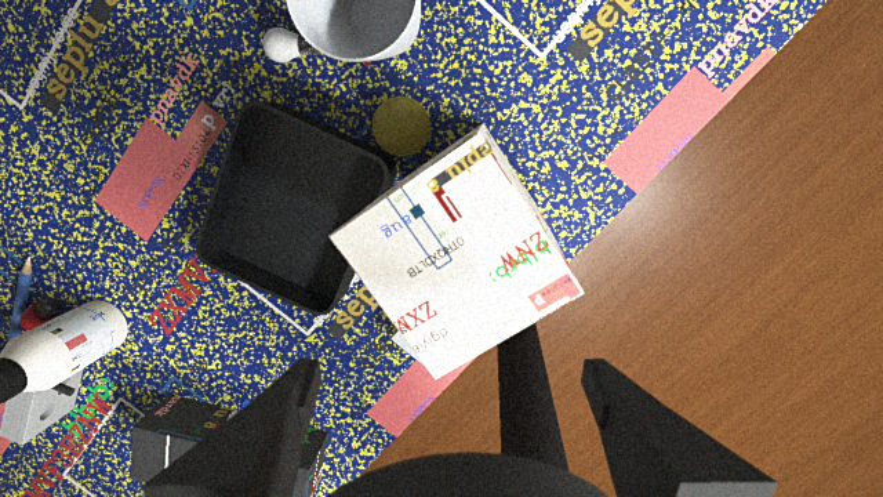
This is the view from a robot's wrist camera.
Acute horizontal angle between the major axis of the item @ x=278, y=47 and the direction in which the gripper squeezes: 0 deg
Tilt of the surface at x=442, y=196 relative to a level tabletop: 0 deg
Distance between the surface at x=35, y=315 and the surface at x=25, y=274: 3.8 centimetres
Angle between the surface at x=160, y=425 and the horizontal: 89 deg
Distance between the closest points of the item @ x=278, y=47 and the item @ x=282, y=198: 3.0 centimetres
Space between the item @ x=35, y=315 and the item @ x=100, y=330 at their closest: 1.2 centimetres
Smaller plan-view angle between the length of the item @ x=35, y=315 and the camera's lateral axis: 37 deg
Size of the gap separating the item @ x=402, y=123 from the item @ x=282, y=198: 0.5 centimetres
